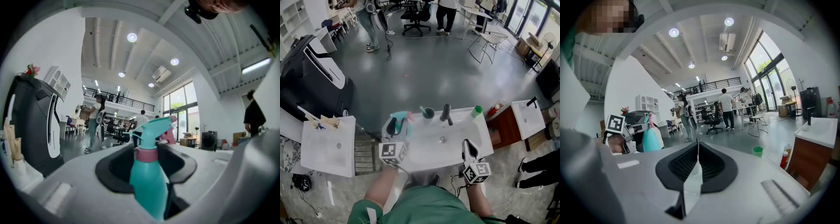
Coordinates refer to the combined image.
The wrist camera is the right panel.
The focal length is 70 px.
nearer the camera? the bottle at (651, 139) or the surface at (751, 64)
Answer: Comparing the bottle at (651, 139) with the surface at (751, 64), the nearer to the camera is the bottle at (651, 139).
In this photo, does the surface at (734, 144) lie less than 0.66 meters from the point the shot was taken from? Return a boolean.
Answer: False
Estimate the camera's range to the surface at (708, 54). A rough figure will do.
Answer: From where the picture was taken, the surface at (708, 54) is about 4.7 meters away.
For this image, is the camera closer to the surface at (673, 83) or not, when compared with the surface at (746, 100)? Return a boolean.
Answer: False
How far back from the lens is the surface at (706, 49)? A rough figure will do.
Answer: In camera coordinates, the surface at (706, 49) has a depth of 4.0 meters.
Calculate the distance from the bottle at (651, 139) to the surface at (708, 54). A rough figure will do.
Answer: A string stretched from the bottle at (651, 139) to the surface at (708, 54) would measure 6.6 meters.
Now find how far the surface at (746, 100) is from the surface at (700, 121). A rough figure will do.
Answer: The distance from the surface at (700, 121) to the surface at (746, 100) is 4.2 meters.
